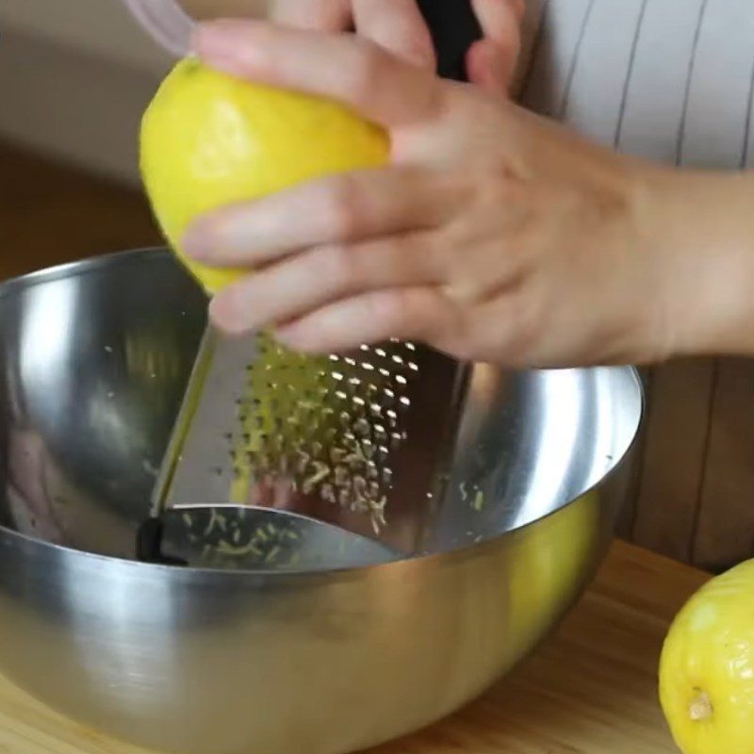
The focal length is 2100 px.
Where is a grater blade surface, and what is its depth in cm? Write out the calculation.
Pixel: (317, 434)
Endpoints: (175, 432), (452, 437)
Apparent size = sqrt((452 - 175)^2 + (437 - 432)^2) = 277 px
Actual size: about 7.5 cm
Depth = focal length * actual size / apparent size = 2100 * 7.5 / 277 = 56.9 cm
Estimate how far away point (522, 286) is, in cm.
42.9
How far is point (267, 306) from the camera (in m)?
0.414
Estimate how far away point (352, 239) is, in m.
0.408
